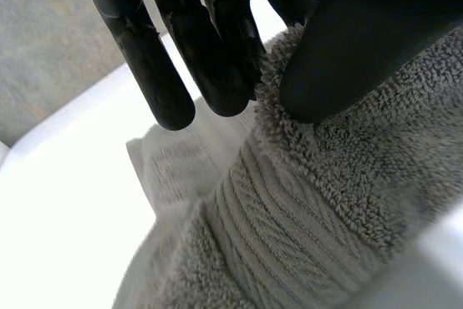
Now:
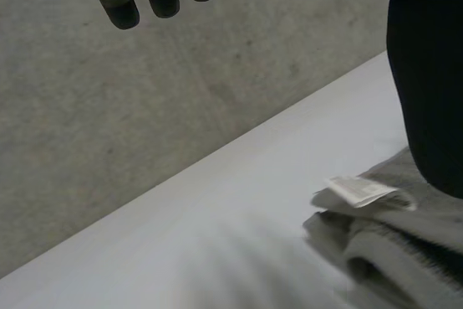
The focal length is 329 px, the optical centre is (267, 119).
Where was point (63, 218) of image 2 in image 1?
[97, 61]
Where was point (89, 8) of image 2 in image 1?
out of view
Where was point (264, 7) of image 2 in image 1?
out of view
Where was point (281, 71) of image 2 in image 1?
out of view
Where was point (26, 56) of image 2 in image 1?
out of view
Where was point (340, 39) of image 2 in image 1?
out of view
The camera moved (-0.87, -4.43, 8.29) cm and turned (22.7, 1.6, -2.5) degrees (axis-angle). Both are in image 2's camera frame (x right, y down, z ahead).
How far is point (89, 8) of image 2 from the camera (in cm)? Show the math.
Same point in image 1: out of view, so can't triangulate
Depth by eye ≈ 57.0 cm
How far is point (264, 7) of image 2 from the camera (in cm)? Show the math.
Same point in image 1: out of view, so can't triangulate
Depth by eye ≈ 71.4 cm
